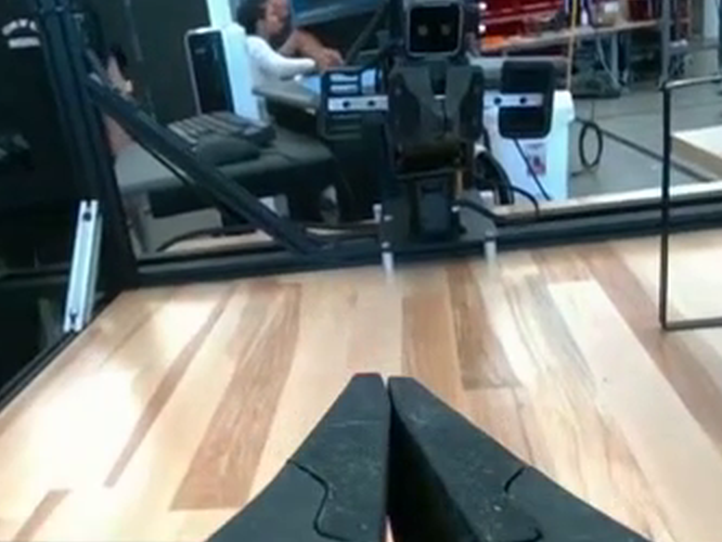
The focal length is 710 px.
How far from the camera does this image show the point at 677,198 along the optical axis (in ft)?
2.58

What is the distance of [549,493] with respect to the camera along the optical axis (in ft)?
0.22

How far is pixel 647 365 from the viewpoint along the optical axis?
0.50 metres

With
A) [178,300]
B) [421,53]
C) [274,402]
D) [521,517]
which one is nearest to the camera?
[521,517]

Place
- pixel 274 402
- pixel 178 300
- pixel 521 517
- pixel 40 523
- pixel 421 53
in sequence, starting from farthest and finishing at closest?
pixel 178 300 > pixel 421 53 > pixel 274 402 > pixel 40 523 > pixel 521 517

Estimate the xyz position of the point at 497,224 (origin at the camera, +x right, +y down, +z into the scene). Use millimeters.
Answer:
(155, -53, 818)

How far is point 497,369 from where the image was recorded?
20.25 inches

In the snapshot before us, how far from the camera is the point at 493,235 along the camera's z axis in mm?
769

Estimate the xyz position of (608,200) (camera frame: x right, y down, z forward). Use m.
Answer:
(0.284, -0.081, 0.830)

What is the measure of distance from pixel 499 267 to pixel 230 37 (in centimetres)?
135.3

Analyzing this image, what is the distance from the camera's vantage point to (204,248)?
861 mm

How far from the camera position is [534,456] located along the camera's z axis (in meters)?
0.41

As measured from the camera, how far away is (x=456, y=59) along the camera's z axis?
594mm

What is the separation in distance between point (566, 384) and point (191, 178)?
1.631 feet

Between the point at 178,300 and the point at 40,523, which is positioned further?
the point at 178,300

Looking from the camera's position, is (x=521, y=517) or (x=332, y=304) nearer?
(x=521, y=517)

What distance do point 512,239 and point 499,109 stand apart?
0.22m

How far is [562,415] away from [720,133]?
0.22 m

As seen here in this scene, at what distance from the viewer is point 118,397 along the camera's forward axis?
0.53 metres

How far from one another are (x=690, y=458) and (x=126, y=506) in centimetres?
31.9

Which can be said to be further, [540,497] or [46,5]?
[46,5]

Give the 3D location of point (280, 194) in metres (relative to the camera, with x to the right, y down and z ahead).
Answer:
(-0.147, -0.139, 1.261)

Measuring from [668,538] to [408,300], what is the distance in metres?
0.36
